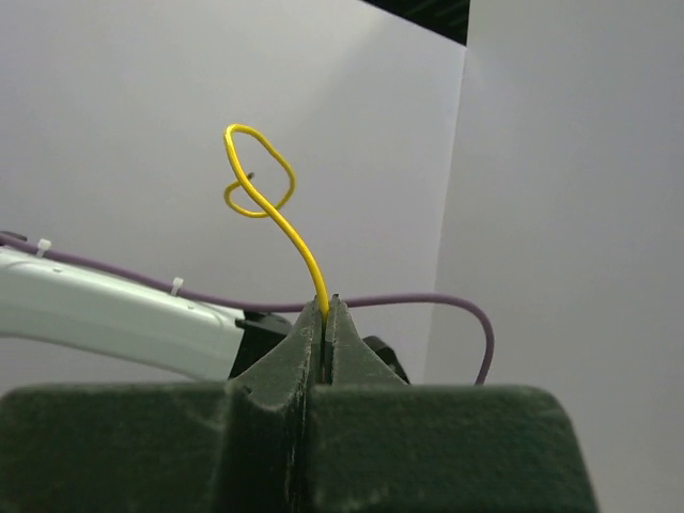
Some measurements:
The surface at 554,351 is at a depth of 68.2 cm.
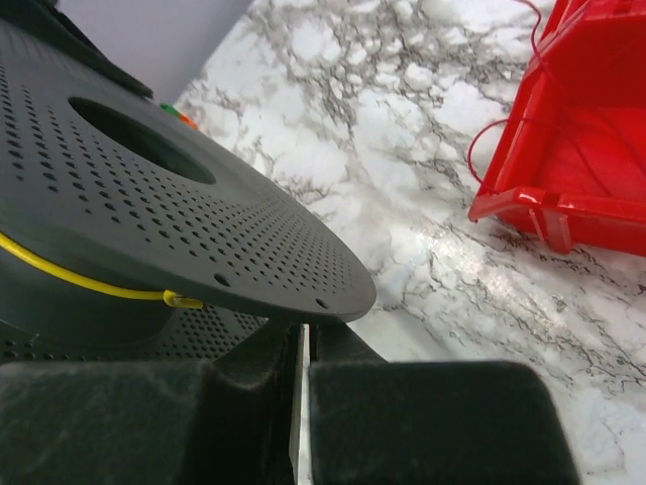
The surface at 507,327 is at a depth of 25.8 cm.
